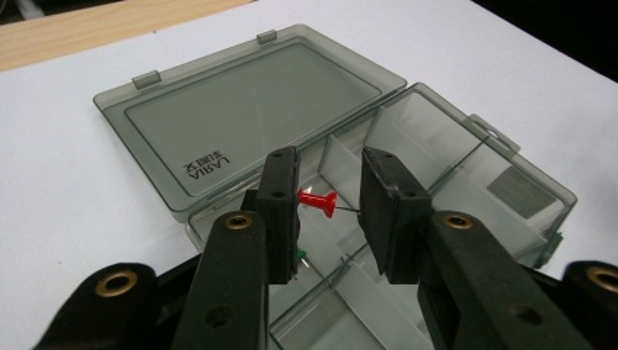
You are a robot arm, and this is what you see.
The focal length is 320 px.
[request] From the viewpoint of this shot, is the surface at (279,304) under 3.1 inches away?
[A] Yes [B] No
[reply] B
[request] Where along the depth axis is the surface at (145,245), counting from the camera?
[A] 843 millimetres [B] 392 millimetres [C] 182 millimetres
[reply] C
